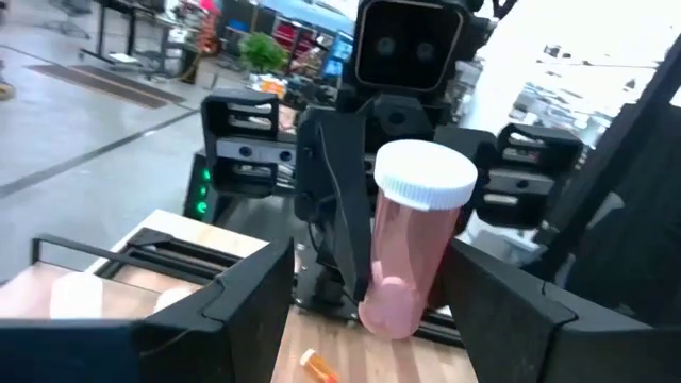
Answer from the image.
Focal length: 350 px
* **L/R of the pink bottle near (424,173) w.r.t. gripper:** Right
